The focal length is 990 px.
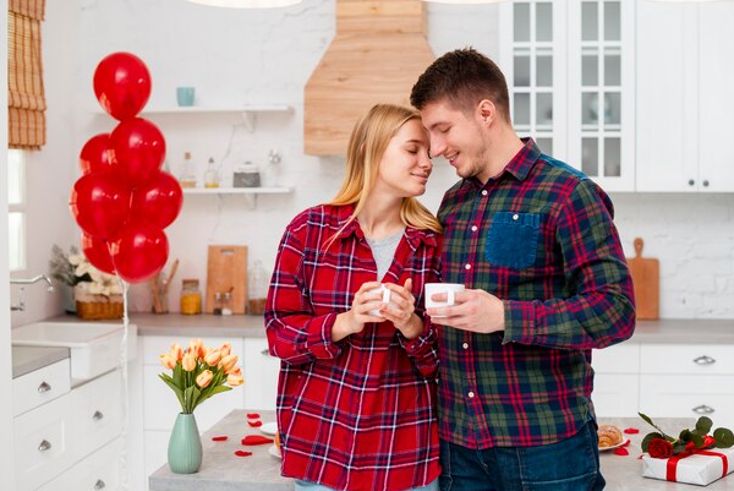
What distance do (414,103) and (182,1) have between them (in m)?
2.98

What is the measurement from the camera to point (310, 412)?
221 centimetres

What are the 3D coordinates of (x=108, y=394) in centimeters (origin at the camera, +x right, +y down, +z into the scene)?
(-112, 65, 429)

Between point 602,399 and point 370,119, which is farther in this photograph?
point 602,399

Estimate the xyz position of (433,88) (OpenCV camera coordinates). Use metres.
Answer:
(0.15, -0.35, 2.23)

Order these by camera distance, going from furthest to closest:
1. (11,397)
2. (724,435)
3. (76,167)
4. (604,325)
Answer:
(76,167) → (11,397) → (724,435) → (604,325)

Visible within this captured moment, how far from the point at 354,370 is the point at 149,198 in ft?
5.72

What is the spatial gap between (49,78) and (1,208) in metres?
1.66

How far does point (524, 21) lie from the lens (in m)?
4.33

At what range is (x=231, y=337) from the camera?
4.39 m

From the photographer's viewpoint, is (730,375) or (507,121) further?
(730,375)

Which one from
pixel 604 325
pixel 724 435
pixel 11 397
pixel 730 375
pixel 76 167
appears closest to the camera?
pixel 604 325

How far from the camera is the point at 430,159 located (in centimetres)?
231

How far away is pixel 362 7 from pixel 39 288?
2.01 m

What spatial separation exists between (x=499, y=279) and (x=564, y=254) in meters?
0.15

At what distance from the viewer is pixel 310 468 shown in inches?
85.9

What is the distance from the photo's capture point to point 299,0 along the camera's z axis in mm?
2331

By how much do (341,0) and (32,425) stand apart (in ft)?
7.42

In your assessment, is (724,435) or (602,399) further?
(602,399)

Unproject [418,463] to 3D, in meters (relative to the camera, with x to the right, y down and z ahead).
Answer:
(0.11, 0.48, 2.17)

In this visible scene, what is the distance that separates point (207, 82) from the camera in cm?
496

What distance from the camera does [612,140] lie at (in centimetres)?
433

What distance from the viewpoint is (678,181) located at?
4.31 metres
